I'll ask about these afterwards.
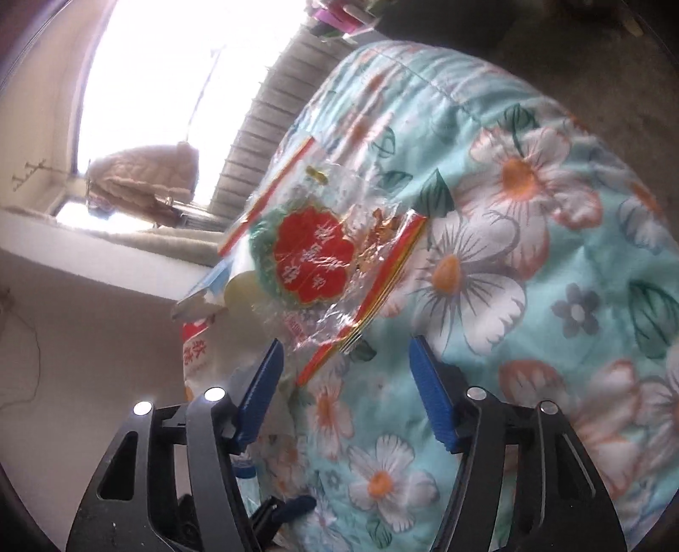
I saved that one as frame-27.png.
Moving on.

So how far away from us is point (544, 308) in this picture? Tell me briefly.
Around 79 millimetres.
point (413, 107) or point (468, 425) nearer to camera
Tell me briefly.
Point (468, 425) sits closer.
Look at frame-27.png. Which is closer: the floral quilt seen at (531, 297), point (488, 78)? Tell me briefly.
That's the floral quilt seen at (531, 297).
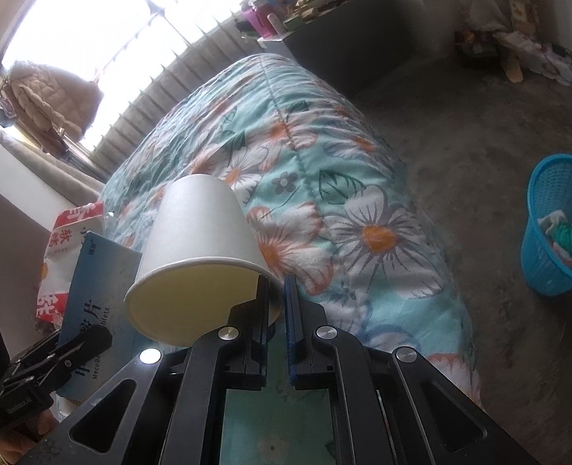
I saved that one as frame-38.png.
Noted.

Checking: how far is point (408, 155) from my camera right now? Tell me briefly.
It's about 744 millimetres away.
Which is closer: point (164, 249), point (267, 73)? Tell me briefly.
Point (164, 249) sits closer.
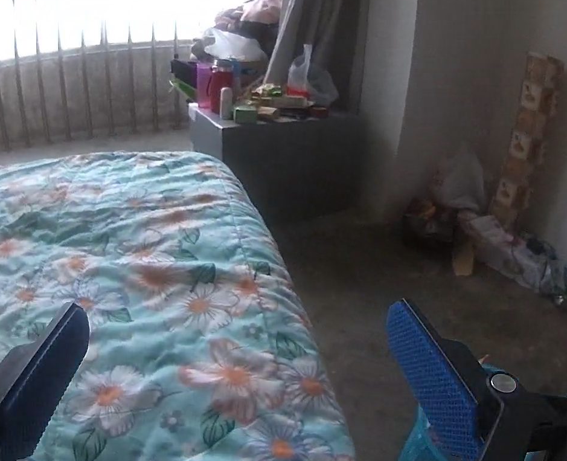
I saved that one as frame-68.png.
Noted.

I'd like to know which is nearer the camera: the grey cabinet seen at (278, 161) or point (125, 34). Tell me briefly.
The grey cabinet seen at (278, 161) is nearer.
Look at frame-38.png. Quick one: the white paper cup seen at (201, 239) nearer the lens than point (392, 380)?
no
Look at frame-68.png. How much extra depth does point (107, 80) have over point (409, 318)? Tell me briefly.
by 1936 millimetres
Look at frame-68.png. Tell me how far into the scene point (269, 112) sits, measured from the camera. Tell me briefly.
The camera is 1225 millimetres from point (269, 112).
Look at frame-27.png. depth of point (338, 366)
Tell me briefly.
180 millimetres.
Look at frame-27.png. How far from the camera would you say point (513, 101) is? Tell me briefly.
Depth: 100 millimetres.
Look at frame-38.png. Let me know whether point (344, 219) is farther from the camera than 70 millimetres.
yes
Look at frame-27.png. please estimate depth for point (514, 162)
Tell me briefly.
Depth: 94 millimetres.
